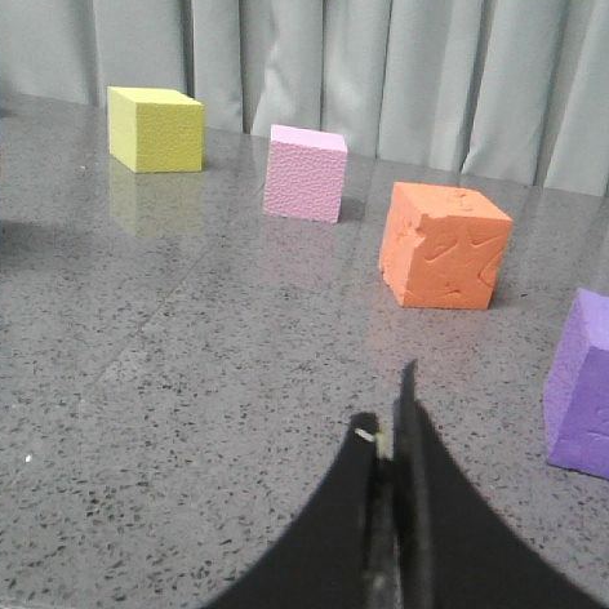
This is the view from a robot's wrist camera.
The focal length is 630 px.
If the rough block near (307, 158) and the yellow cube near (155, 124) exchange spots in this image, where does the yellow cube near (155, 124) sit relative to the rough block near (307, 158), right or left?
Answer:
Right
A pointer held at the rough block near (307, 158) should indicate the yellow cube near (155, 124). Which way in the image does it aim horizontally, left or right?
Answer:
Left
